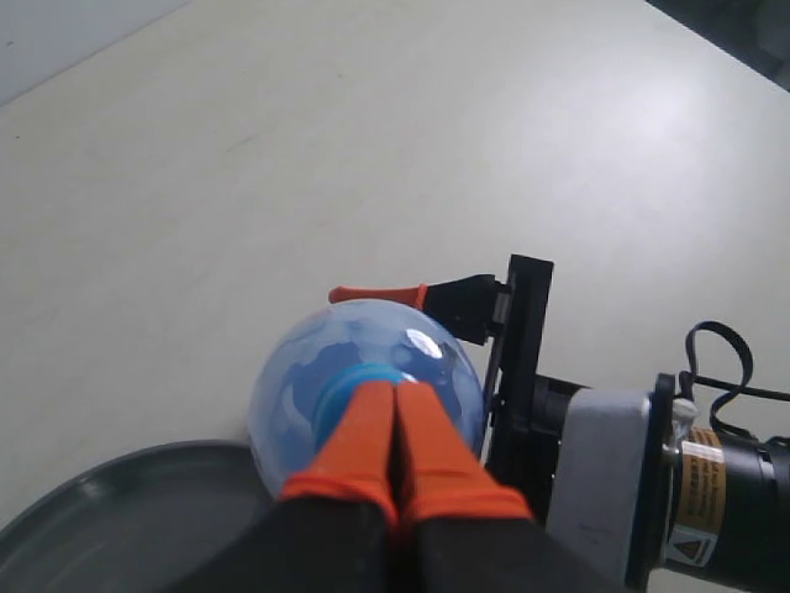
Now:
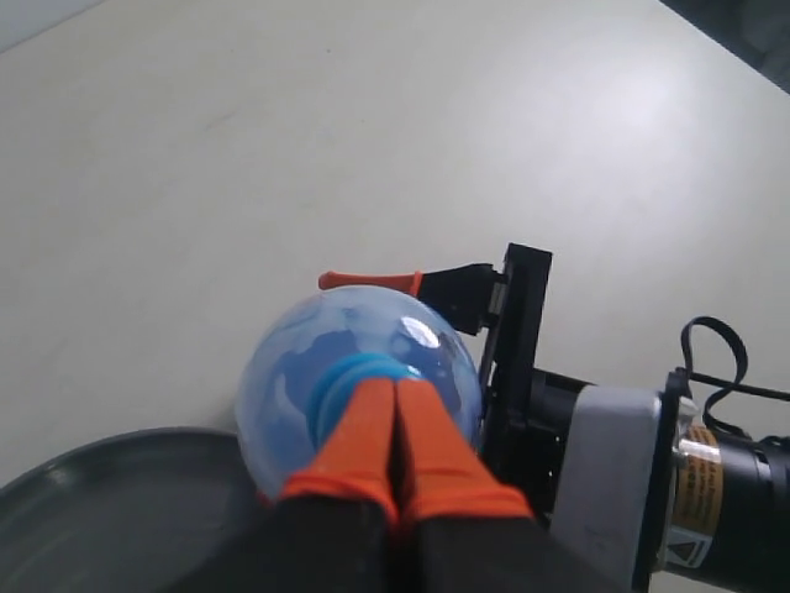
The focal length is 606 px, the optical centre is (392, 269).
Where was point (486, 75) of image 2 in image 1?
[487, 98]
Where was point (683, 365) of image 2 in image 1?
[687, 369]
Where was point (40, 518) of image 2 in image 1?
[72, 529]
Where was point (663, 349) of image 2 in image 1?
[672, 355]
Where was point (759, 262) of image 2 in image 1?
[766, 267]
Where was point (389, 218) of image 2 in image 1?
[397, 236]
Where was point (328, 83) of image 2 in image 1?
[336, 112]
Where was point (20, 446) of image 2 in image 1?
[52, 462]
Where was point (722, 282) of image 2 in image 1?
[729, 287]
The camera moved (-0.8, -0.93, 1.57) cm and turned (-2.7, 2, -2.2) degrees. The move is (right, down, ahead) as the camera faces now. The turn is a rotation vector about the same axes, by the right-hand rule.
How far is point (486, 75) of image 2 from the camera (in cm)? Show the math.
Match in image 1: (487, 98)
Lens distortion: small
Without the rotation = (487, 98) rotated by (2.7, -2, 2.2) degrees = (474, 71)
Disparity in x = 474 - 486 = -12 px
Pixels from centre = 474 - 392 = 82 px
Depth = (focal length × move right - pixels from centre × move ahead) / disparity = (606 × (-0.8) - 82 × 1.57) / (-12) = (-484.8 - 128.74) / (-12) = -613.54 / (-12) = 51.1 cm
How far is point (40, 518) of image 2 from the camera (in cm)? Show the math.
Match in image 1: (72, 529)
Lens distortion: small
Without the rotation = (72, 529) rotated by (2.7, -2, 2.2) degrees = (41, 488)
Disparity in y = 488 - 518 = -30 px
Pixels from centre = 488 - 269 = 219 px
Depth = (focal length × move down - pixels from centre × move ahead) / disparity = (606 × (-0.93) - 219 × 1.57) / (-30) = (-563.58 - 343.83) / (-30) = -907.41 / (-30) = 30.2 cm
